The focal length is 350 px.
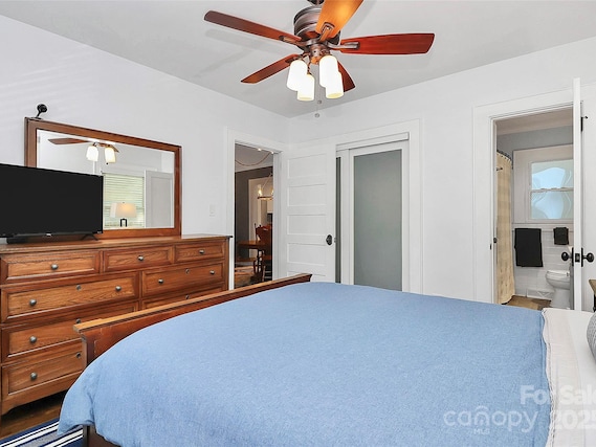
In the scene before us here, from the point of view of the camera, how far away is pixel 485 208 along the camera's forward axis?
3088mm

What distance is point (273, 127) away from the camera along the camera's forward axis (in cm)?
433

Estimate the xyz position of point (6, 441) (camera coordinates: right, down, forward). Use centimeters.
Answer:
(-154, 115, 182)

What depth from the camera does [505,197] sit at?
15.4 ft

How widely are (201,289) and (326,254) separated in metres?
1.58

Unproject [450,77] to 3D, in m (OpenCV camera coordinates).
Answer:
(1.44, -1.37, 3.28)

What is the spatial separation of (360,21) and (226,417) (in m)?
2.46

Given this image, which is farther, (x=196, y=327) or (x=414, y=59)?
(x=414, y=59)

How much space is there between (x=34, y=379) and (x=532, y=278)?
565 cm

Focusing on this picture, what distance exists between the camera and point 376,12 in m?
2.25

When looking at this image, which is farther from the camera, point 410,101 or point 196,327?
point 410,101

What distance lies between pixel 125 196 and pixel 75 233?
54 cm

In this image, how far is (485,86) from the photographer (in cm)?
310

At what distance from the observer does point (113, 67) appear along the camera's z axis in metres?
2.86

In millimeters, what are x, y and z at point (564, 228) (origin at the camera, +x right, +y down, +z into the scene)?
(3458, 68, 4564)

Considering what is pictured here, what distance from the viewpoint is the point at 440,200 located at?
3340 mm

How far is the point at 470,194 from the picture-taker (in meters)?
3.15

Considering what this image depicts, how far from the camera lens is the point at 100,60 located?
2773mm

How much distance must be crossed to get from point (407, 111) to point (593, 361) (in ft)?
9.74

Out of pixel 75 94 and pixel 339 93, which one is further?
pixel 75 94

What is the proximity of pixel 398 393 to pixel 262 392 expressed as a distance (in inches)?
13.0

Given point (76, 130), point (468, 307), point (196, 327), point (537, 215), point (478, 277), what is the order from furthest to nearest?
point (537, 215) → point (478, 277) → point (76, 130) → point (468, 307) → point (196, 327)

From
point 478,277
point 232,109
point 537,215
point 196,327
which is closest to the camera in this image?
point 196,327
